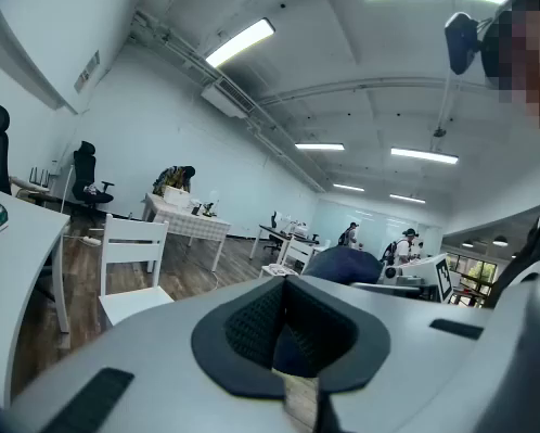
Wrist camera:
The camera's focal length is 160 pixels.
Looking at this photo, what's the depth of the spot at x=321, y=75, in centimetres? 202.8 centimetres
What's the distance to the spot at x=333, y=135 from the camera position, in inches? 153.0 inches
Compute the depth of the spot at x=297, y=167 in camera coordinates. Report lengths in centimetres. 490.6 centimetres
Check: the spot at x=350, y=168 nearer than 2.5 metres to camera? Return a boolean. false
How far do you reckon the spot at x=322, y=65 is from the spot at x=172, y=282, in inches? 141.3 inches
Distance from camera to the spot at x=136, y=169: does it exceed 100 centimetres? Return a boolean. true
